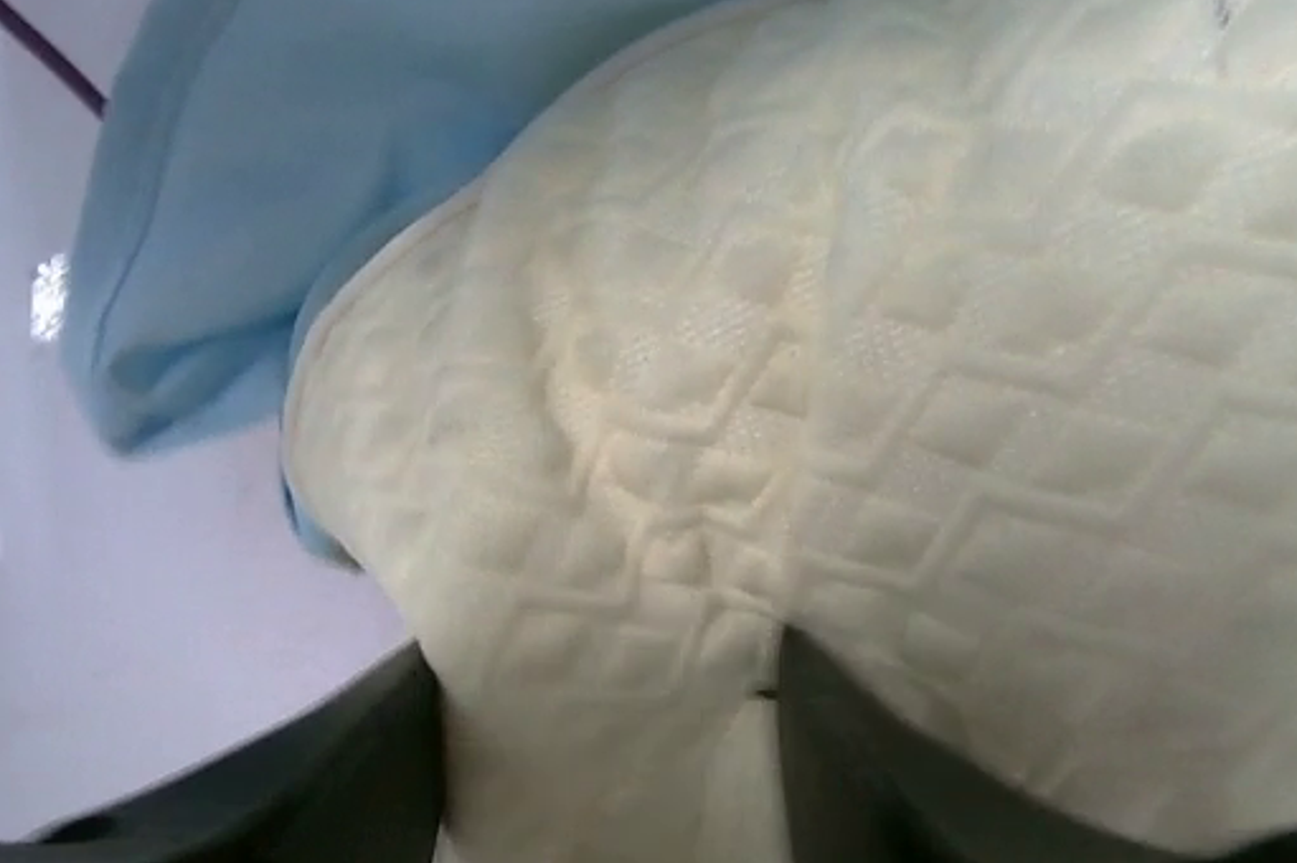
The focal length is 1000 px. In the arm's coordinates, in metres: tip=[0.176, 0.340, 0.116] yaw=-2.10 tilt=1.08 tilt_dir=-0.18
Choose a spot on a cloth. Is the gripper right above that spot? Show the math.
Cloth: at (978, 310)
Spot straight below the gripper: (618, 653)
Error right in the picture ≈ 0.058 m
Error up in the picture ≈ 0.040 m
Picture right, in the arm's axes = (cos(yaw), sin(yaw)) = (cos(-2.10), sin(-2.10)) = (-0.505, -0.863)
Picture up, in the arm's axes = (-sin(yaw), cos(yaw)) = (0.863, -0.505)
Move = error right × picture right + error up × picture up = 0.058 × (-0.505, -0.863) + 0.040 × (0.863, -0.505) = (0.005, -0.070) m
Goal = tip + move = (0.176, 0.340) + (0.005, -0.070) = (0.181, 0.270) m
Length of the move = √(0.005² + (-0.070)²) = 0.070 m
Lined up (within 0.02 m)? 0.070 ≥ 0.02, so no
